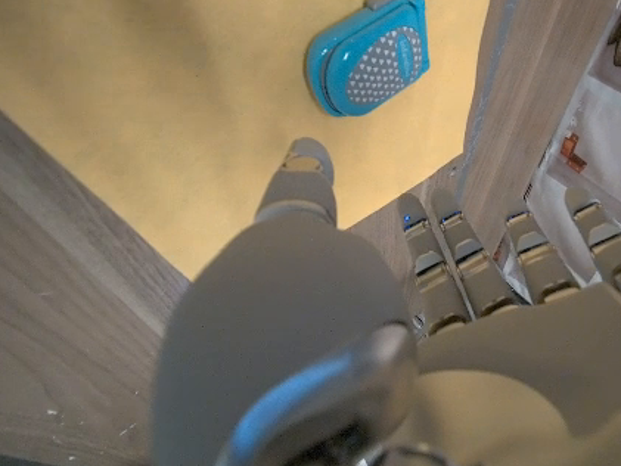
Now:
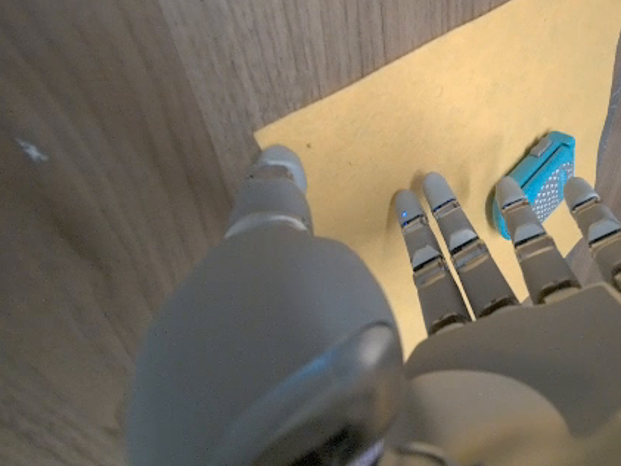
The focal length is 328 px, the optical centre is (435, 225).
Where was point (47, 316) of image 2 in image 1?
out of view
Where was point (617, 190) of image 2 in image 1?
[521, 105]
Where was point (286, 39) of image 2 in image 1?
out of view
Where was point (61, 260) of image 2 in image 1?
out of view
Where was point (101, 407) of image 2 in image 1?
out of view
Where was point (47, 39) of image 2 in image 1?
out of view
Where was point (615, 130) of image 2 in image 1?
[515, 36]
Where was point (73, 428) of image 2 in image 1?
out of view
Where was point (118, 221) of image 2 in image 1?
out of view
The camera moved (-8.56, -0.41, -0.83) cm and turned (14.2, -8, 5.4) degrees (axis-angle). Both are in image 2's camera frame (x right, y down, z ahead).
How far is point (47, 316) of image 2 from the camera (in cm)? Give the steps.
In image 1: out of view, so can't triangulate
Depth ≈ 11.3 cm
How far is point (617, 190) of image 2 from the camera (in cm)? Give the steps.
In image 1: (521, 105)
Lens distortion: small, but non-square pixels can throw off triangulation
Depth ≈ 47.4 cm
